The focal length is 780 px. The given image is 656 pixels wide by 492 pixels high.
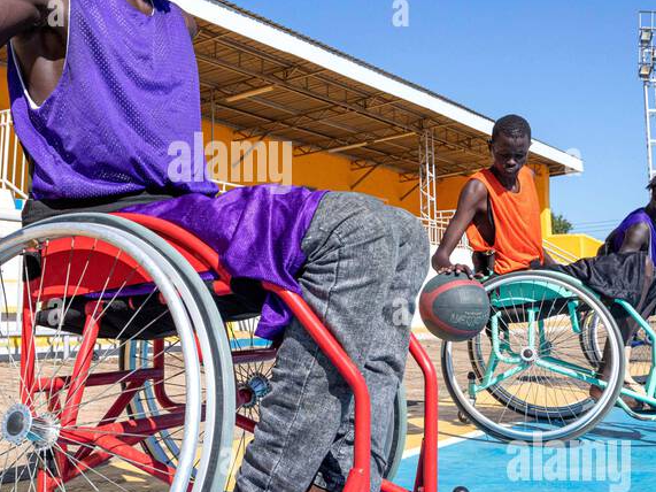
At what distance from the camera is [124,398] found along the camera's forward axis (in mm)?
2331

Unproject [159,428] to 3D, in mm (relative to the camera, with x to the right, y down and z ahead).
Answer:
(-397, 424, 1790)

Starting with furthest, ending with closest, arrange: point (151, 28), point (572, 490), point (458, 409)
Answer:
1. point (458, 409)
2. point (572, 490)
3. point (151, 28)

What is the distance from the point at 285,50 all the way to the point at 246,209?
14481 mm

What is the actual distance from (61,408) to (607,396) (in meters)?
3.20

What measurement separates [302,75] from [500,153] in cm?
1336

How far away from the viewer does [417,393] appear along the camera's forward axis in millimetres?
6381

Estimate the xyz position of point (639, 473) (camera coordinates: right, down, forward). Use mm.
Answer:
(1388, 1023, 3774)

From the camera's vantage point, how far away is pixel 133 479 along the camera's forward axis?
134 inches

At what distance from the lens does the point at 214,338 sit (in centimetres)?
140

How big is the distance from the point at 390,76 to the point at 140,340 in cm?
1751

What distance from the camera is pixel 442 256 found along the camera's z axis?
4.99 meters

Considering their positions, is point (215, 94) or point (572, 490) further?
point (215, 94)

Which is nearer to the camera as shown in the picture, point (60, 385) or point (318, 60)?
point (60, 385)

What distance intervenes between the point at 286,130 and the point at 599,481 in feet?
65.8

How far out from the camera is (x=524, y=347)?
15.2ft

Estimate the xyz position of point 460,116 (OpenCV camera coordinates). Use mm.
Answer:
(3601, -3636, 22215)

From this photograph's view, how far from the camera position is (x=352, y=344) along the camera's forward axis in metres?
1.72

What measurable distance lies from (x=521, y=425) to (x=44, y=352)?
3326 millimetres

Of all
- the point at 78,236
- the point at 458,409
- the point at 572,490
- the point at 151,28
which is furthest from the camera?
the point at 458,409

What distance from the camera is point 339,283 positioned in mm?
1709

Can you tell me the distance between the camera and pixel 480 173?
16.6 ft

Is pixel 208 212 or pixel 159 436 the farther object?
pixel 159 436
